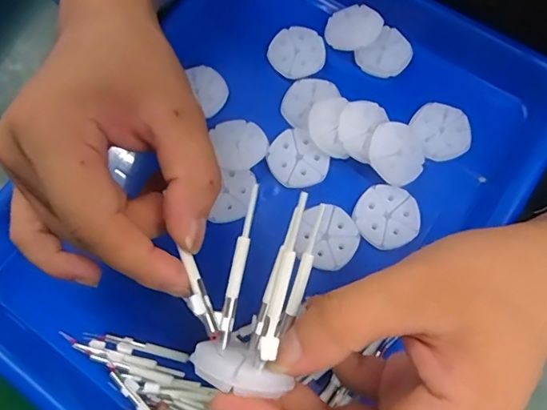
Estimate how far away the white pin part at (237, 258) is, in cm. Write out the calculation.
Endpoints: (255, 183), (220, 348)
Physical size ≈ 6.7 cm
Apparent size = sqrt((255 - 220)^2 + (348 - 183)^2) = 169 px
Focal length ≈ 470 px
Distance from the camera = focal length * physical size / apparent size = 470 * 6.7 / 169 = 18.6 cm
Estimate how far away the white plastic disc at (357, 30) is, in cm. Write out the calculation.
Endpoints: (325, 27), (382, 27)
Physical size ≈ 3.9 cm
Apparent size = 382 - 325 = 57 px
Distance from the camera = focal length * physical size / apparent size = 470 * 3.9 / 57 = 32.2 cm
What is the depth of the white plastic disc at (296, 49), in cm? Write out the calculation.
Endpoints: (266, 53), (325, 53)
Physical size ≈ 4.0 cm
Apparent size = 325 - 266 = 59 px
Distance from the camera = focal length * physical size / apparent size = 470 * 4.0 / 59 = 31.9 cm
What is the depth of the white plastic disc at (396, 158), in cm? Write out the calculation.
Endpoints: (397, 122), (397, 186)
Physical size ≈ 3.9 cm
Apparent size = 186 - 122 = 64 px
Distance from the camera = focal length * physical size / apparent size = 470 * 3.9 / 64 = 28.6 cm
